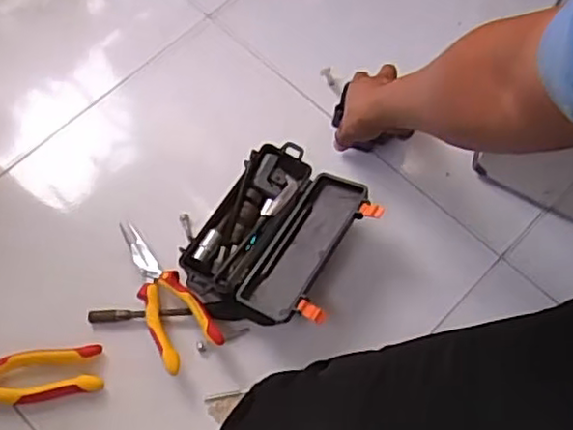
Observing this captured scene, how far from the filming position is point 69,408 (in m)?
0.690

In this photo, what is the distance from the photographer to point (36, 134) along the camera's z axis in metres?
1.930

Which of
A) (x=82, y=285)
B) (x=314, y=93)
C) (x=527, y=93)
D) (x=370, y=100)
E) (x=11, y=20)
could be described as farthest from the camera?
(x=11, y=20)

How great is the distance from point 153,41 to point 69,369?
46.00 inches

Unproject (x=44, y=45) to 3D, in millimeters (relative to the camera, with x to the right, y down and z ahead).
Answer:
(-592, -414, 1645)

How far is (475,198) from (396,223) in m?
0.105

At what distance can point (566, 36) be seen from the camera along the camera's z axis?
0.305 metres

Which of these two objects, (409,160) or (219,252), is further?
(409,160)

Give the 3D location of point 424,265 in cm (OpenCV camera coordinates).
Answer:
(15.4, 5.6, 74.4)

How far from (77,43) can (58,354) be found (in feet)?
3.822

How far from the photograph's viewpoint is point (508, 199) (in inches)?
31.24

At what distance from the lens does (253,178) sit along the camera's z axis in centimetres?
74.8

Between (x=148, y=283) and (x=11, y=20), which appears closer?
(x=148, y=283)

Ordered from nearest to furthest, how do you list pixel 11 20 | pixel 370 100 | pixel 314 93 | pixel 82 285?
pixel 370 100 < pixel 82 285 < pixel 314 93 < pixel 11 20

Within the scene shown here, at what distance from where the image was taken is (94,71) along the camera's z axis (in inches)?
70.28

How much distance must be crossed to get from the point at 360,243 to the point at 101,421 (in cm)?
33.6

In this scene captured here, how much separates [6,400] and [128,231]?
219mm

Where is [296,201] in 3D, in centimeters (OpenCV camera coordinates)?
(1.1, -1.5, 74.0)

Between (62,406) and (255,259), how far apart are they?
254 millimetres

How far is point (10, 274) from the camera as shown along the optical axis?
76.9 centimetres

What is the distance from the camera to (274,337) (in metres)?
0.703

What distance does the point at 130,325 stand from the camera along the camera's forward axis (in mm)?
720

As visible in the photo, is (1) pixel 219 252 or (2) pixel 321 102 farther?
(2) pixel 321 102
